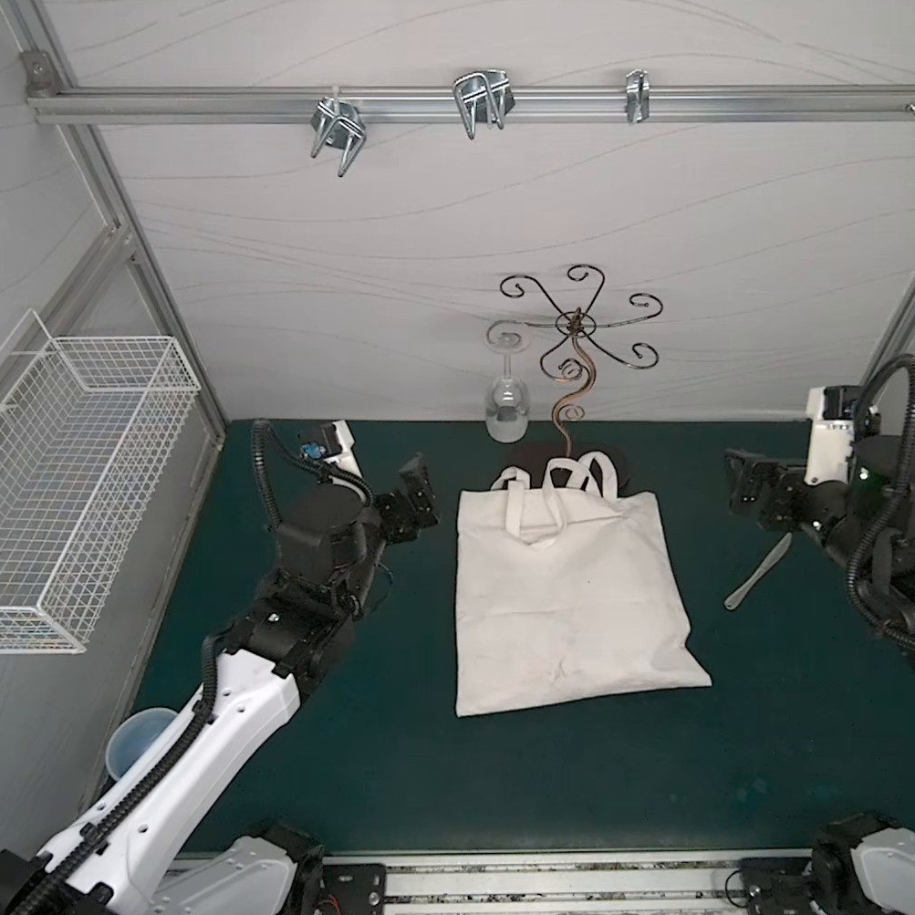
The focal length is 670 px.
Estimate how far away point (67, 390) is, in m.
0.799
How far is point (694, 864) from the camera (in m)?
0.786
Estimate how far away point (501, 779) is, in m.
0.854
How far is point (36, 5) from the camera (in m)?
0.753
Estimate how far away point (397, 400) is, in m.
1.213
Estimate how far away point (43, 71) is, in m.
0.782
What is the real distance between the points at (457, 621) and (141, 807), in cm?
54.7
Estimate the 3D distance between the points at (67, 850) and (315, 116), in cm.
76.4
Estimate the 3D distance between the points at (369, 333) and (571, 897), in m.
0.847
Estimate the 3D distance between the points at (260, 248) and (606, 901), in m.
0.998
